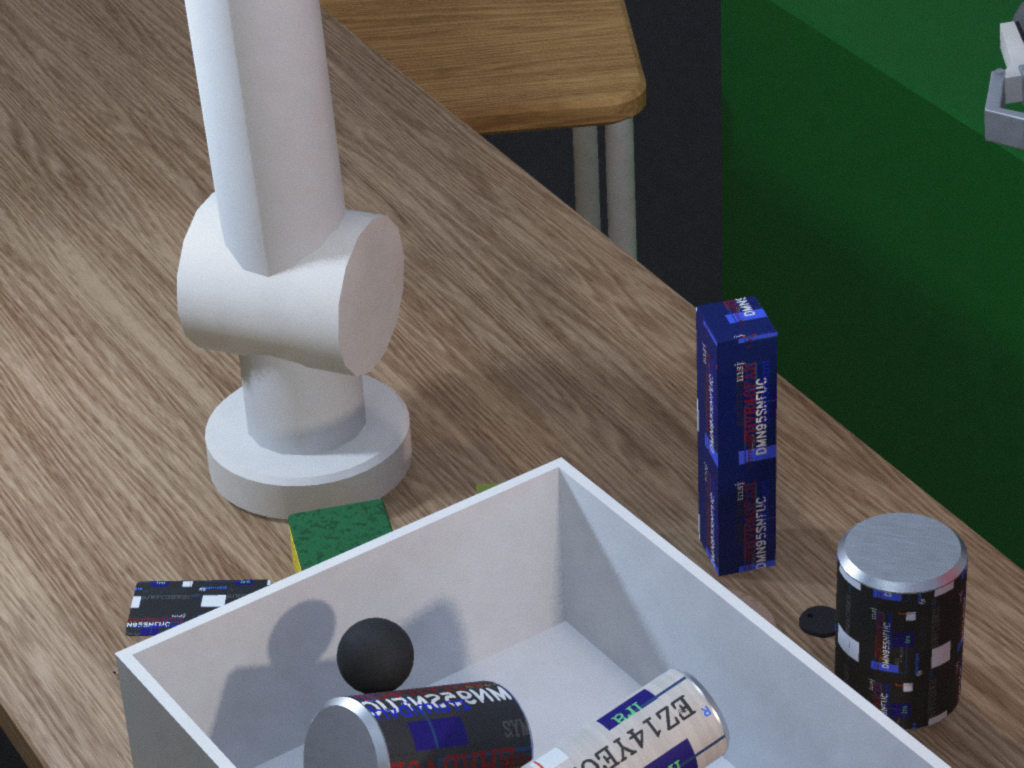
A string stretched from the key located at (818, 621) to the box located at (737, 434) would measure 0.13 meters.
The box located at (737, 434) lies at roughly 1.71 meters from the camera.
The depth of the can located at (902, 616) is 1.58 meters.
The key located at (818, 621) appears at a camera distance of 1.72 meters.
